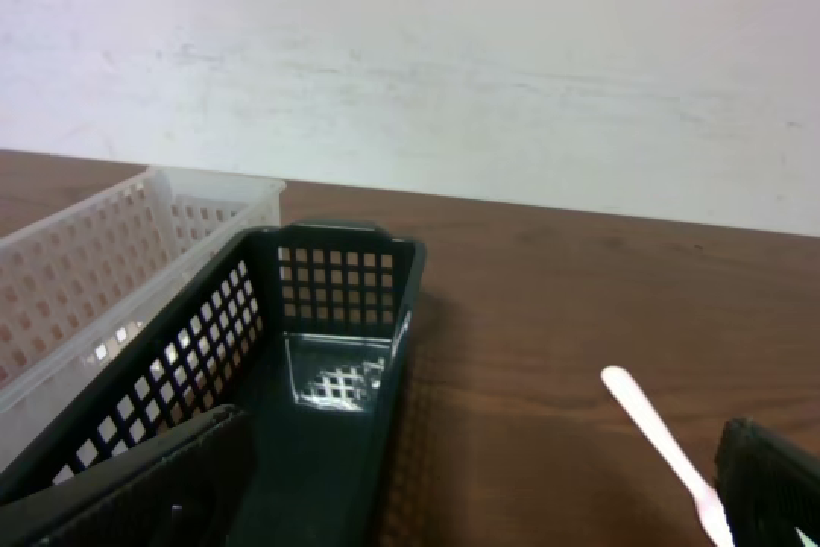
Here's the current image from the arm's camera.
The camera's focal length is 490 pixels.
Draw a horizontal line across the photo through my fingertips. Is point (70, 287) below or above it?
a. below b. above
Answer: b
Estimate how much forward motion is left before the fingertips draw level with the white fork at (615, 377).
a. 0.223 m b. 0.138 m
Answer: a
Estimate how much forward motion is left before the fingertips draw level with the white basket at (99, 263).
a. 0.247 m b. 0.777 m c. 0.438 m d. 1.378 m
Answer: a
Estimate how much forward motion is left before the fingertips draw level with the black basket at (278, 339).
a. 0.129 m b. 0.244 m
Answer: b
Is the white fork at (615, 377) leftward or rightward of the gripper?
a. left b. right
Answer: b
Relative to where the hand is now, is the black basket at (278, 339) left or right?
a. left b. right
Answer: a
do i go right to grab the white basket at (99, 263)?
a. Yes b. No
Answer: b
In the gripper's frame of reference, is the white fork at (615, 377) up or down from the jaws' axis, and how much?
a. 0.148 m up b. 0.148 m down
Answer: b
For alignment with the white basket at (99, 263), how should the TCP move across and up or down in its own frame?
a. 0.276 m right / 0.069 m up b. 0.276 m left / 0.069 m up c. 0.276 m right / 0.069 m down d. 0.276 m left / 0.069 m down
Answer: d
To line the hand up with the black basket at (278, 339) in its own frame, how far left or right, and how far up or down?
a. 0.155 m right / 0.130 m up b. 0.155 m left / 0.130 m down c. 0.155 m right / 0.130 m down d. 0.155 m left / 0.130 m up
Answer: b
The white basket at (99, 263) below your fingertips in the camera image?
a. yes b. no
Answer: b
